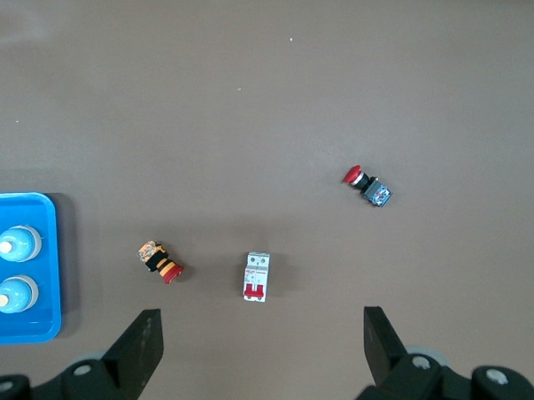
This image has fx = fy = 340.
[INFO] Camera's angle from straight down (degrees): 5 degrees
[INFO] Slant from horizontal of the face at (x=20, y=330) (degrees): 57 degrees
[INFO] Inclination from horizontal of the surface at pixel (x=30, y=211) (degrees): 2 degrees
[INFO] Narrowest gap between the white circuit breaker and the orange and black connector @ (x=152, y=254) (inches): 4.5 in
